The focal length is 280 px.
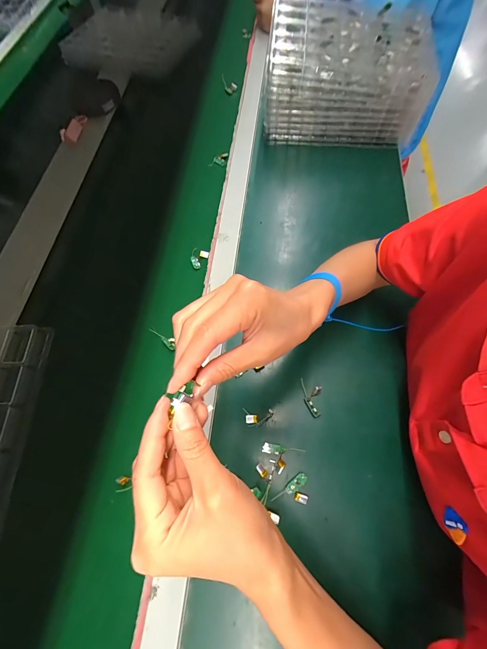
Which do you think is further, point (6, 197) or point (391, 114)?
point (6, 197)

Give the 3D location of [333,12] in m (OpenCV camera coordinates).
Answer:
(0.175, -0.600, 0.545)

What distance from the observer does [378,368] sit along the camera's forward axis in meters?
0.378

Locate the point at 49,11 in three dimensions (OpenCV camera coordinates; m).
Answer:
(-0.577, -0.934, 0.882)

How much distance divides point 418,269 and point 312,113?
1.347ft

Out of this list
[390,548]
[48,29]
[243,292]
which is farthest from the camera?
[48,29]

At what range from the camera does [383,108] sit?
0.500m

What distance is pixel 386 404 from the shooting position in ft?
1.198

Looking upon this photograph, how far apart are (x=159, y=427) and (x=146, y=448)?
0.013 metres

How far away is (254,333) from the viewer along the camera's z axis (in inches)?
8.01

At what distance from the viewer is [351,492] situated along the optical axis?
327mm

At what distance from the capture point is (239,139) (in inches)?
26.87

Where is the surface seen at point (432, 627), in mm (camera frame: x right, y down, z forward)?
(194, 311, 271)

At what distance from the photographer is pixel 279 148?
1.935 ft

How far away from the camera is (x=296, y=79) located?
1.617ft

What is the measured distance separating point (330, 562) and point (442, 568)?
4.98 inches

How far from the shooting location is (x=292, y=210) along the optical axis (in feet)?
1.688

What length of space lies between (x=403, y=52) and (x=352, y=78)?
129 millimetres

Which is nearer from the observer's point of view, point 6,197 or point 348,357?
point 348,357

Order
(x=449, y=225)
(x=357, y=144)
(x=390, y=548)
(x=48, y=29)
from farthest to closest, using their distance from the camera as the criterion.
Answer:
(x=48, y=29) > (x=357, y=144) > (x=390, y=548) > (x=449, y=225)

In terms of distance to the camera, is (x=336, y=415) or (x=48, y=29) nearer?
(x=336, y=415)

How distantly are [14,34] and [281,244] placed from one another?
1.044 metres

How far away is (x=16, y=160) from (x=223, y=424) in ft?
4.040
